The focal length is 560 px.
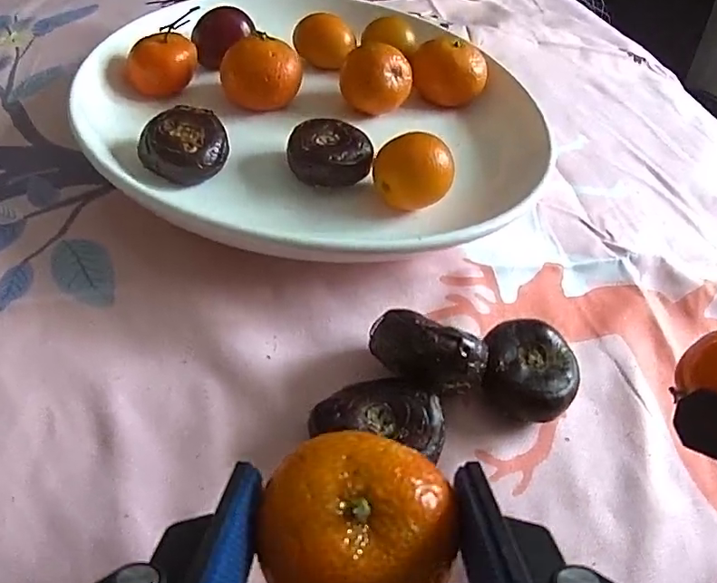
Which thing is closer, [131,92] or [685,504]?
[685,504]

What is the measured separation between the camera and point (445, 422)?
19.7 cm

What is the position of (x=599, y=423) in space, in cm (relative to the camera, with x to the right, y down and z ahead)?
(9.9, 5.3, 20.9)

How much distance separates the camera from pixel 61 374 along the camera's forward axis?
0.182 meters

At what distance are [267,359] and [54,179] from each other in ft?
0.493

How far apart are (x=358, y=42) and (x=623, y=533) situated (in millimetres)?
331

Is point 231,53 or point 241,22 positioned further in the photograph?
point 241,22

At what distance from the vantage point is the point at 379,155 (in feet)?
0.799

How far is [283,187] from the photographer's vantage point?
0.835ft

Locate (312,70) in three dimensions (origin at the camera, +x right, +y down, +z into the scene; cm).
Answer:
(-2.9, -13.9, 32.9)

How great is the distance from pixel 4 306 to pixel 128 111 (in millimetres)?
126

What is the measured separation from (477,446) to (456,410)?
0.052 ft

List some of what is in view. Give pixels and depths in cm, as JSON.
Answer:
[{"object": "white plate", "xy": [501, 202], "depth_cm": 25.2}]

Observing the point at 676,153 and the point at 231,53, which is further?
the point at 676,153

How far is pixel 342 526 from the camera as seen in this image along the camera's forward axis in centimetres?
9.9

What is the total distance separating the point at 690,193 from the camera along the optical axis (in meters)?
0.333

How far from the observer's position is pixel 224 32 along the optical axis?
29.7 centimetres

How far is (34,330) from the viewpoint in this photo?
191 mm
